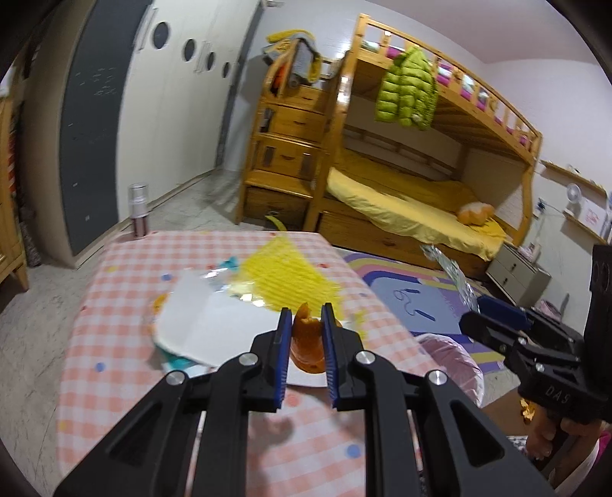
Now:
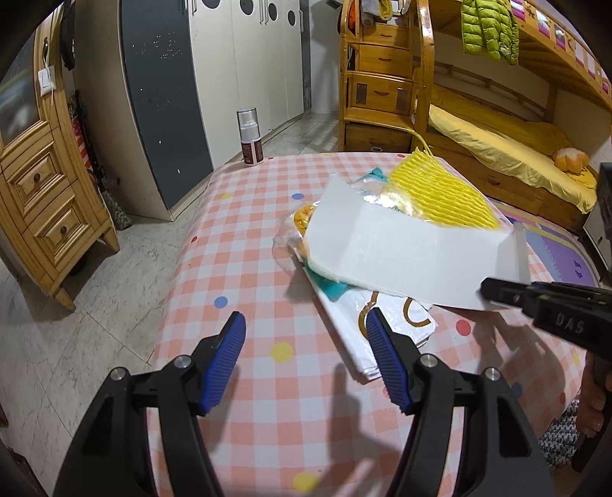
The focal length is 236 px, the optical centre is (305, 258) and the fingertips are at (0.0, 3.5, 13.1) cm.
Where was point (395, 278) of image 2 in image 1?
[224, 357]
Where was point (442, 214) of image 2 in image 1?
[283, 299]
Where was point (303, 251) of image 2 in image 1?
[154, 334]
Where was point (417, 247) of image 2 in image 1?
[251, 331]
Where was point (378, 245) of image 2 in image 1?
[216, 329]
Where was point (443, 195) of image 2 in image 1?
[287, 282]
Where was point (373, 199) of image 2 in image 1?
[221, 288]
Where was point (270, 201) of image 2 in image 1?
[144, 280]
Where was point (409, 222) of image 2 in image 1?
[246, 308]
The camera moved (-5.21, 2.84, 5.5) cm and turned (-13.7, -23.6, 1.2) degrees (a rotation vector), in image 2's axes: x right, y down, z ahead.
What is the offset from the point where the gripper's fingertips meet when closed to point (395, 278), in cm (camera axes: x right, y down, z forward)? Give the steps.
In image 1: (224, 357)
Lens distortion: too large to triangulate
Depth by eye ≈ 17.6 cm
Right of the camera ≈ 7.1 cm
Down from the camera ≈ 1.6 cm
Offset = (right, down, depth) − fingertips = (7.1, 1.6, 17.6) − (0.0, 3.5, 13.1) = (7.1, -1.9, 4.5) cm
If I closed now, would that point be between the fingertips? no
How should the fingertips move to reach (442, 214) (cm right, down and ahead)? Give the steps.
In image 1: (283, 299)
Lens distortion: too large to triangulate
Depth by eye ≈ 20.8 cm
Right of the camera ≈ 14.0 cm
Down from the camera ≈ -4.5 cm
Offset = (right, down, depth) − fingertips = (14.0, -4.5, 20.8) − (0.0, 3.5, 13.1) = (14.0, -8.0, 7.7) cm
If I closed now, would that point be between the fingertips? no
